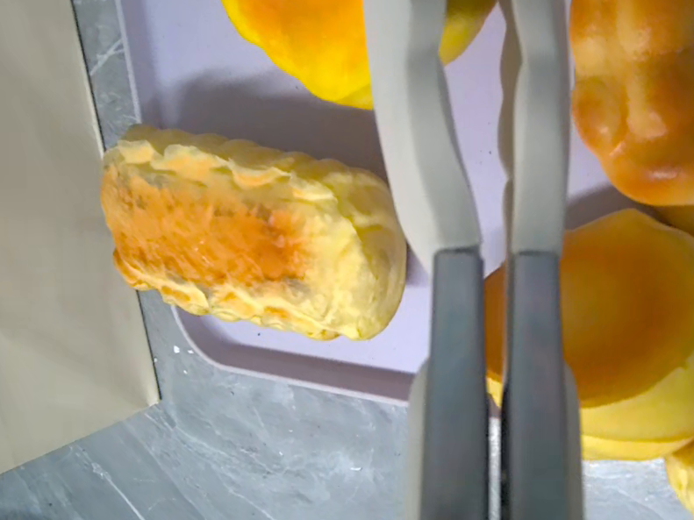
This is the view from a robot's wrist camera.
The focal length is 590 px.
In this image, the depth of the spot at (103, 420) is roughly 0.348 m.
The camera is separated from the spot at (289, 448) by 0.311 m.
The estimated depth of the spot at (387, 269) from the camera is 0.213 m.
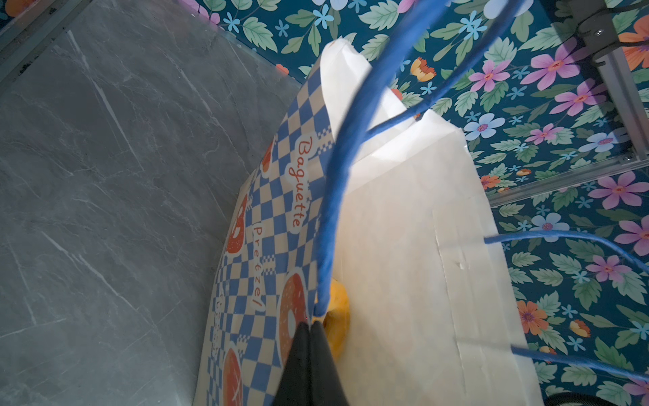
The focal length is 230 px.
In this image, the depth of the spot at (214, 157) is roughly 0.362 m.
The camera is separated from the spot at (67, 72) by 0.291 m.
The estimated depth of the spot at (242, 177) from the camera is 0.378 m.
